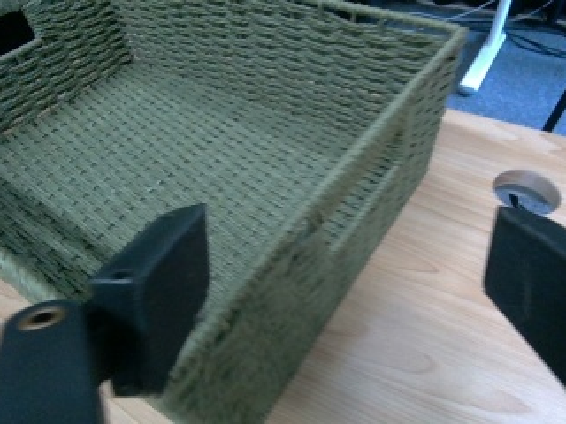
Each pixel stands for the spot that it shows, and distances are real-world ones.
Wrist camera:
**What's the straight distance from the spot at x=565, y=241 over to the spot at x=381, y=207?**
Around 154 mm.

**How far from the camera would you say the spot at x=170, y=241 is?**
Estimated at 80 mm.

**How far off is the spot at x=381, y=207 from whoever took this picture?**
Roughly 228 mm from the viewpoint.

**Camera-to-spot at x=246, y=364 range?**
Looks like 156 mm.

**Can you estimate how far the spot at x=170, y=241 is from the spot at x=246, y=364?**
roughly 95 mm

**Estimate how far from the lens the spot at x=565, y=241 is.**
The depth is 74 mm.

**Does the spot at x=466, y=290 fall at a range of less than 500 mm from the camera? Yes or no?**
Yes

